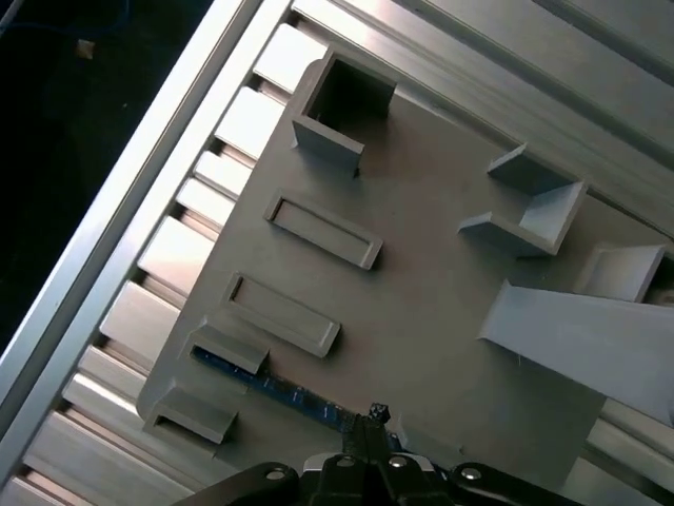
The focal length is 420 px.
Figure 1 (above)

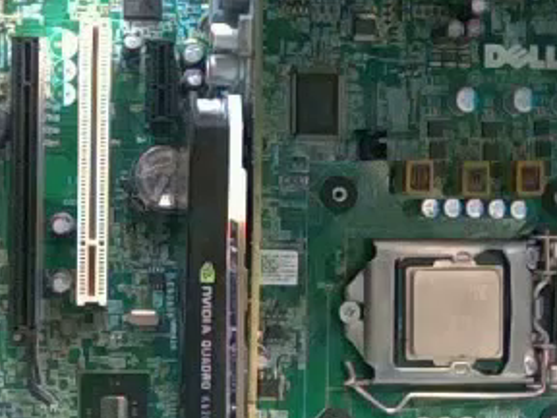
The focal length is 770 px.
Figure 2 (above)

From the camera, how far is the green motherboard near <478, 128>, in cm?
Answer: Relative to the camera, the green motherboard near <478, 128> sits at a depth of 26.3 cm.
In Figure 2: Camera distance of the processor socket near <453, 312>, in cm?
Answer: The range from the camera to the processor socket near <453, 312> is 25.4 cm.
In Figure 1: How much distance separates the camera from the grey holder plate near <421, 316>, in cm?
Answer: The distance between the camera and the grey holder plate near <421, 316> comes out to 21.2 cm.
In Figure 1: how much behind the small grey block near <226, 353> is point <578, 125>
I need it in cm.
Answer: Point <578, 125> sits deeper in the scene than the small grey block near <226, 353>, by 3.2 cm.
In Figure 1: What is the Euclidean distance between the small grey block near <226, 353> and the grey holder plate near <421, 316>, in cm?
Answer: As the crow flies, the small grey block near <226, 353> to the grey holder plate near <421, 316> is 9.7 cm.
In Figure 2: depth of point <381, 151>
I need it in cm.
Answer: Relative to the camera, point <381, 151> sits at a depth of 25.5 cm.
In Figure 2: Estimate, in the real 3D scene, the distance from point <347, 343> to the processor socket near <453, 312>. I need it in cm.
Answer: The straight-line distance between point <347, 343> and the processor socket near <453, 312> is 3.5 cm.
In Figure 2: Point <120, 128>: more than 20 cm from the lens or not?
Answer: Yep
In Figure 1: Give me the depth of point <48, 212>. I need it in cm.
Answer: Point <48, 212> appears at a camera distance of 101.2 cm.
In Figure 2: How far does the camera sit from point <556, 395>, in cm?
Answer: Point <556, 395> is at a depth of 26.8 cm.
